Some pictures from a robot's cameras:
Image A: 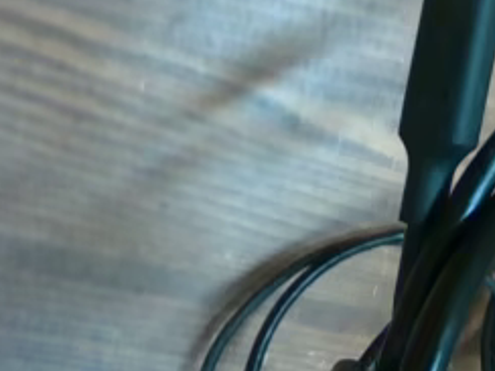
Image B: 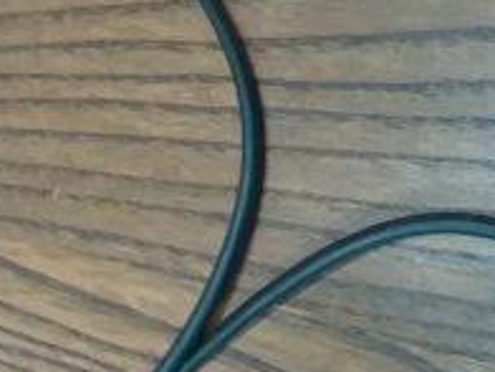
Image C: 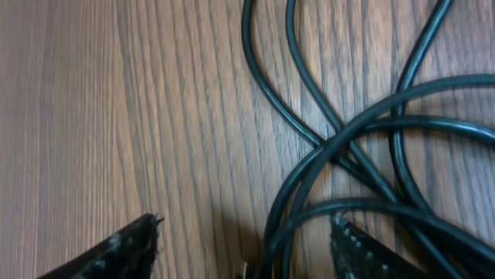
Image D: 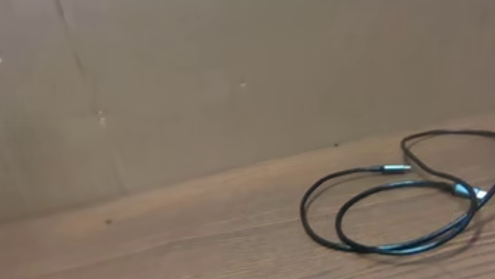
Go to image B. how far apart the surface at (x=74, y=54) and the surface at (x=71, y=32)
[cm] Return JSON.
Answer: {"answer_cm": 0.6}
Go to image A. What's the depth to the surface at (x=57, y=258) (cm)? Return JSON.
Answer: {"answer_cm": 23.3}
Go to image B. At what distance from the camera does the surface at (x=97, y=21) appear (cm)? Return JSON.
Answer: {"answer_cm": 19.8}
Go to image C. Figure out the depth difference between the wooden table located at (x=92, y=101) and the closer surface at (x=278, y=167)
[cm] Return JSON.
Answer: {"answer_cm": 6.7}
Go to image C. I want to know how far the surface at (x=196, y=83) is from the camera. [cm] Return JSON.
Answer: {"answer_cm": 13.6}
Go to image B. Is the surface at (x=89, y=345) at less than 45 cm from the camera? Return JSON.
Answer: {"answer": true}
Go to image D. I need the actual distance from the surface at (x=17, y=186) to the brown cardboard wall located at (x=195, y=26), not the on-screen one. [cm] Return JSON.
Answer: {"answer_cm": 33.6}
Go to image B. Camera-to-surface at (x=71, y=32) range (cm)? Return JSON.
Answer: {"answer_cm": 20.2}
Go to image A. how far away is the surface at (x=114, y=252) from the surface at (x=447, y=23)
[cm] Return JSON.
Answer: {"answer_cm": 15.9}
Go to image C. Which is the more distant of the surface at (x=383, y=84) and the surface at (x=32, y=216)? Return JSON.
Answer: {"answer": "surface at (x=32, y=216)"}
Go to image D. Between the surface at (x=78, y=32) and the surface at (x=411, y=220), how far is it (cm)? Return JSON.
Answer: {"answer_cm": 44.0}
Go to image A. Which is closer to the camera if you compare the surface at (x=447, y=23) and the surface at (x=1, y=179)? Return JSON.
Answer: {"answer": "surface at (x=447, y=23)"}
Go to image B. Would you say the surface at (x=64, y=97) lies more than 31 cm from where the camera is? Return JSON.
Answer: {"answer": false}
